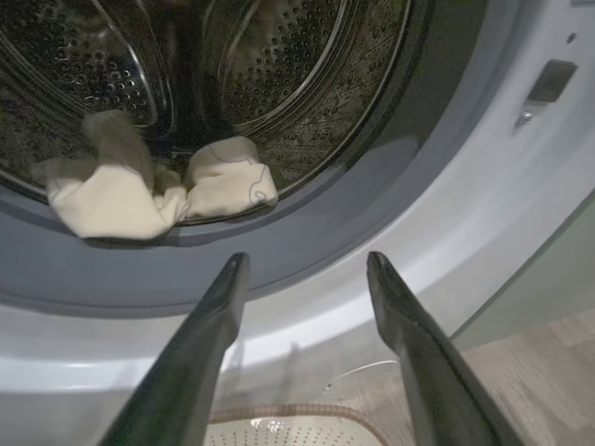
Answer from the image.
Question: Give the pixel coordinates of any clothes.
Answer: (113, 205)

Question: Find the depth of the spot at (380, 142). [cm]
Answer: Roughly 19 cm

